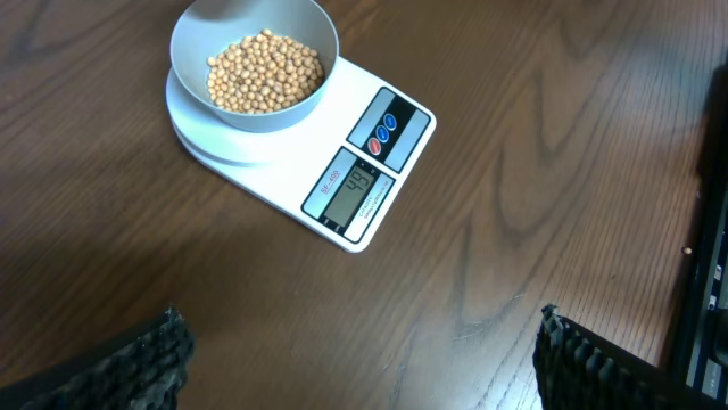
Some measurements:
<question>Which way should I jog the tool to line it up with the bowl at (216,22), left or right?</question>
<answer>left</answer>
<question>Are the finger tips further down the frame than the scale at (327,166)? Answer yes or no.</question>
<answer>yes</answer>
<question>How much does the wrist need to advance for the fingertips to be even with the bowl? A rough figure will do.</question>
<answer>257mm</answer>
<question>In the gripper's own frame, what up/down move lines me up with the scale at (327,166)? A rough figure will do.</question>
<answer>36mm down</answer>
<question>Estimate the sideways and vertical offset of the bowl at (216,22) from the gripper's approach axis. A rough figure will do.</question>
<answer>120mm to the left; 74mm up</answer>
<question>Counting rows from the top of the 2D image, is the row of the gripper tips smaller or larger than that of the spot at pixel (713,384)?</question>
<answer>smaller</answer>
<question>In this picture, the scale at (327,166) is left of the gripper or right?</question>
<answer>left</answer>
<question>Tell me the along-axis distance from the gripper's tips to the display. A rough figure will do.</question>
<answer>217mm</answer>
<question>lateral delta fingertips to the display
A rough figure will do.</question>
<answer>10mm to the left</answer>
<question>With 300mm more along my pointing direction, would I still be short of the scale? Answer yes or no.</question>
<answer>no</answer>
